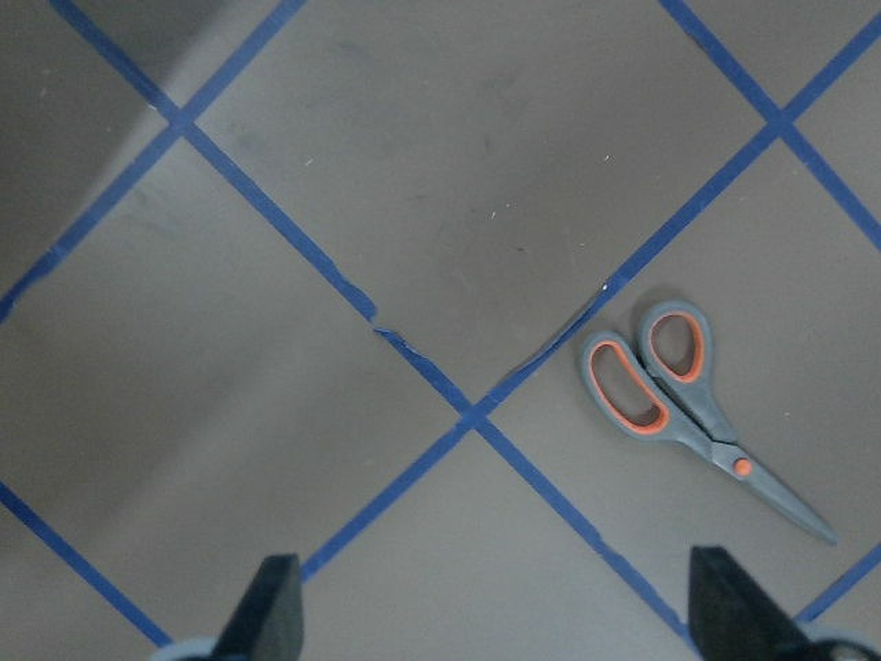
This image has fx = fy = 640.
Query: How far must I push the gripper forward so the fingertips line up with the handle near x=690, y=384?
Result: 215 millimeters
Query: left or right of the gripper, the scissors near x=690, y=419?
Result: Right
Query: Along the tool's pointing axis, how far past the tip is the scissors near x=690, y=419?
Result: 222 millimeters
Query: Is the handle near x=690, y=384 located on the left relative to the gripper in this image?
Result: No
